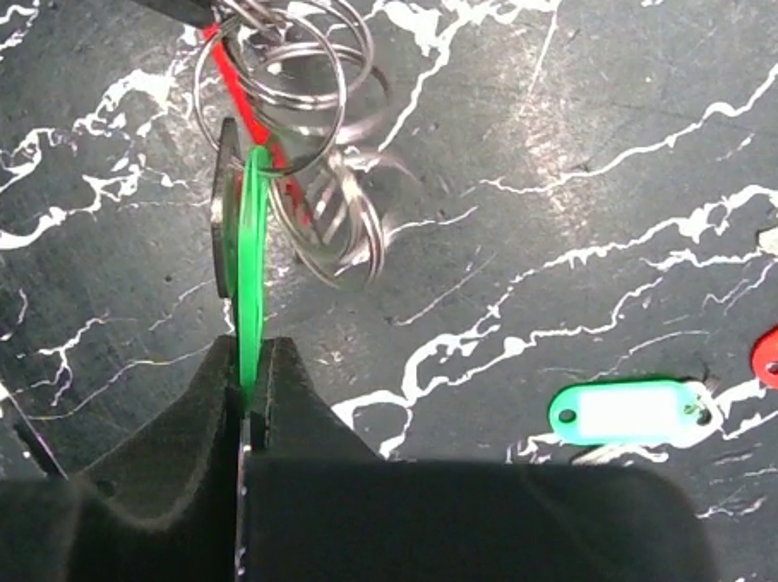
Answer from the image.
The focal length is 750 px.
How long is it, the bright green key tag at (643,411)? Give it in mm.
=> roughly 52 mm
